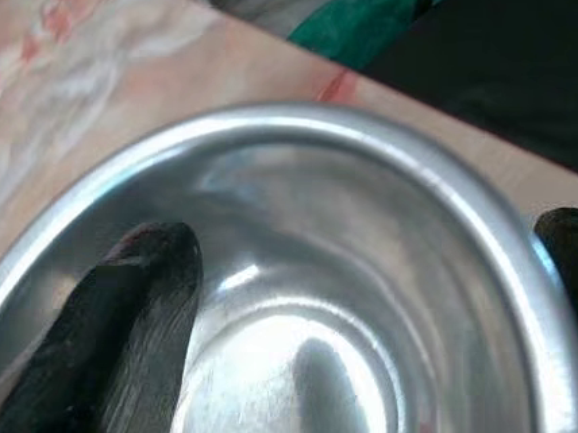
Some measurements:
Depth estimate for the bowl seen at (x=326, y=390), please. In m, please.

around 0.129 meters

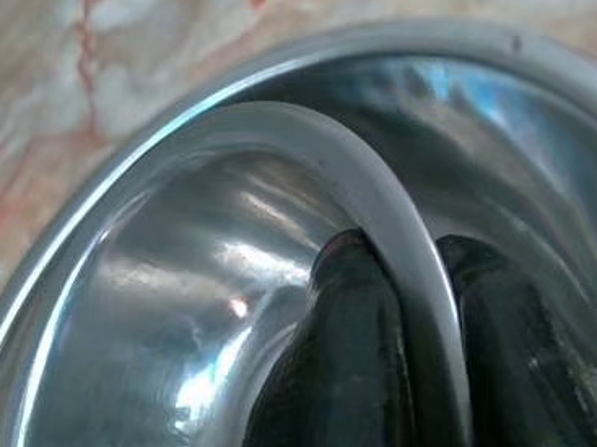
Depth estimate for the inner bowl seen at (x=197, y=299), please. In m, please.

around 0.157 meters

